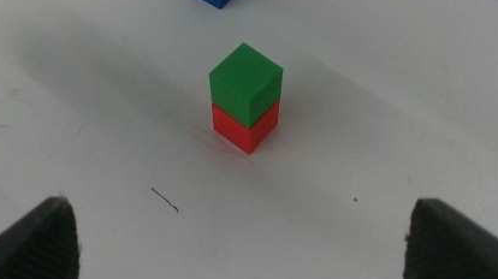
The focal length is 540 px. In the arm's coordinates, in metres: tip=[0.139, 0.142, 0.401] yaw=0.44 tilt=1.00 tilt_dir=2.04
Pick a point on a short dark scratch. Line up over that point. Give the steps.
Short dark scratch: at (164, 197)
Spot straight below the gripper: below the picture
Error right in the picture ≈ -0.076 m
Error up in the picture ≈ 0.191 m
Picture right, in the arm's axes = (cos(yaw), sin(yaw)) = (cos(0.44), sin(0.44)) = (0.905, 0.426)
Picture up, in the arm's axes = (-sin(yaw), cos(yaw)) = (-0.426, 0.905)
Move = error right × picture right + error up × picture up = -0.076 × (0.905, 0.426) + 0.191 × (-0.426, 0.905) = (-0.150, 0.140) m
Target = tip + move = (0.139, 0.142) + (-0.150, 0.140) = (-0.011, 0.282) m
Distance to move = √((-0.150)² + 0.140²) = 0.205 m
Already lined up (within 0.02 m)? 0.205 ≥ 0.02, so no
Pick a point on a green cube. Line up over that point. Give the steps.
Green cube: at (245, 79)
Spot straight below the gripper: below the picture
Error right in the picture ≈ 0.007 m
Error up in the picture ≈ 0.253 m
Picture right, in the arm's axes = (cos(yaw), sin(yaw)) = (cos(0.44), sin(0.44)) = (0.905, 0.426)
Picture up, in the arm's axes = (-sin(yaw), cos(yaw)) = (-0.426, 0.905)
Move = error right × picture right + error up × picture up = 0.007 × (0.905, 0.426) + 0.253 × (-0.426, 0.905) = (-0.101, 0.232) m
Target = tip + move = (0.139, 0.142) + (-0.101, 0.232) = (0.038, 0.374) m
Distance to move = √((-0.101)² + 0.232²) = 0.253 m
Already lined up (within 0.02 m)? 0.253 ≥ 0.02, so no
